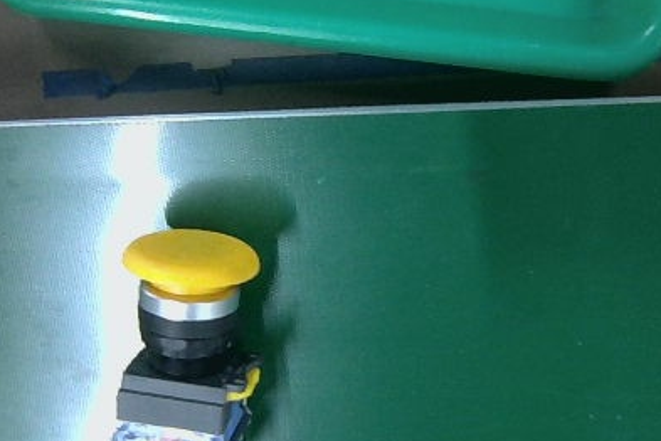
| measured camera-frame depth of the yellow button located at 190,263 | 23 centimeters. |
